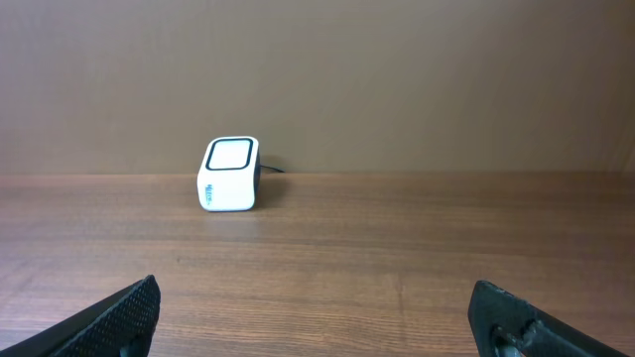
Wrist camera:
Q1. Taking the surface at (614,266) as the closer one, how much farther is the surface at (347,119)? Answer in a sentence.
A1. The extra depth of the surface at (347,119) over the surface at (614,266) is 226 millimeters.

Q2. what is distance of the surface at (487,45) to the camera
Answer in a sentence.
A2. The camera sees the surface at (487,45) at a depth of 525 millimeters.

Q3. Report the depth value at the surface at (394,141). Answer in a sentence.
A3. The distance between the lens and the surface at (394,141) is 609 millimeters.

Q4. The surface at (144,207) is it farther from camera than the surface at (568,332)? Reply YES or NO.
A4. YES

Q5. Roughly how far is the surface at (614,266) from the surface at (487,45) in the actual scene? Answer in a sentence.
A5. The direct distance between the surface at (614,266) and the surface at (487,45) works out to 362 millimeters.

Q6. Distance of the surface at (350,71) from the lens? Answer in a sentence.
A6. The surface at (350,71) has a depth from the camera of 562 millimeters.

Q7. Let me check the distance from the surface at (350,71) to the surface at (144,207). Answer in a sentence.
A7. The distance separating the surface at (350,71) and the surface at (144,207) is roughly 425 millimeters.

